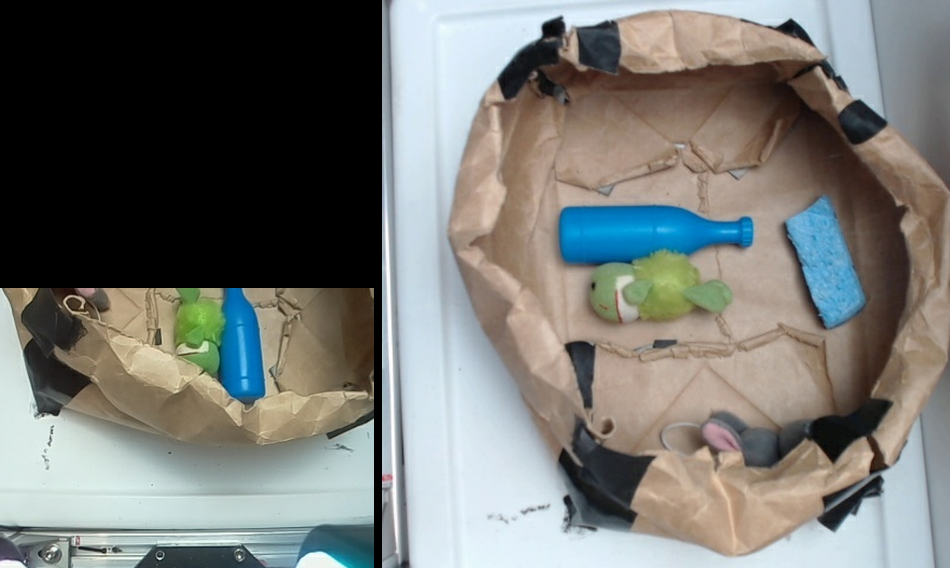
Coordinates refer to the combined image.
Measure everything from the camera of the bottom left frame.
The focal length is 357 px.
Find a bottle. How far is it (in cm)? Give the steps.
Location: (241, 334)
Opposite edges: (223, 334), (260, 334)
Apparent size = 260 - 223 = 37 px
True size ≈ 2.8 cm
Distance = focal length * true size / apparent size = 357 * 2.8 / 37 = 27.0 cm
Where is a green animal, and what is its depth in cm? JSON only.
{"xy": [198, 327], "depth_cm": 25.6}
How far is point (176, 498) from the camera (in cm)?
27.9
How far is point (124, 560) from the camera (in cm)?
27.5
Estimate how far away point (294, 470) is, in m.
0.28
